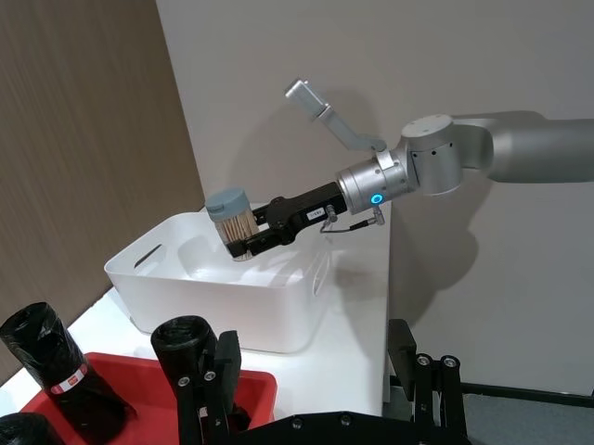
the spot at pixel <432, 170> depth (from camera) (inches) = 16.0
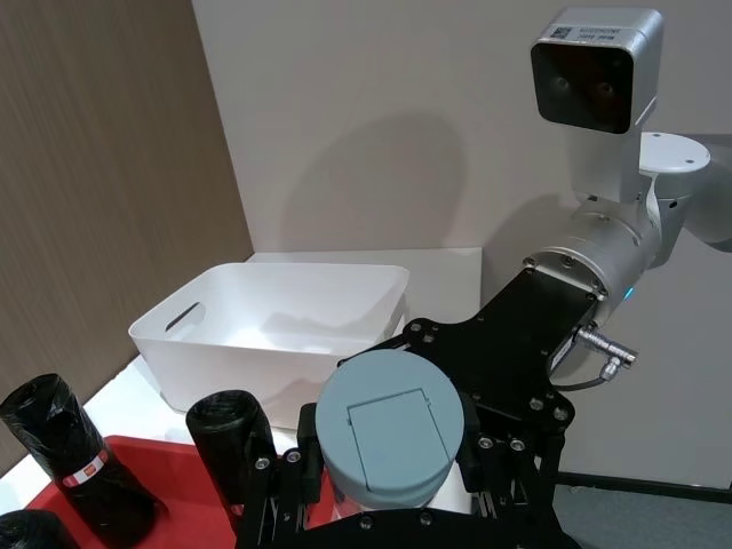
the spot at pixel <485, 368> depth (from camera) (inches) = 8.1
